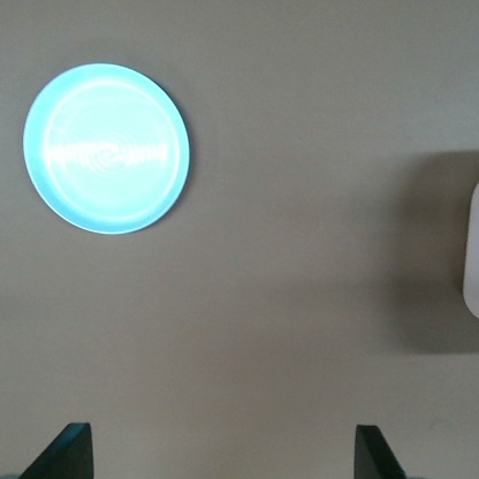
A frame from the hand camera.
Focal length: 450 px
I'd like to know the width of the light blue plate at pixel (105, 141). roughly 18.5 cm
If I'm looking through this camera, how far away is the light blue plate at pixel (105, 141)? roughly 50.8 cm
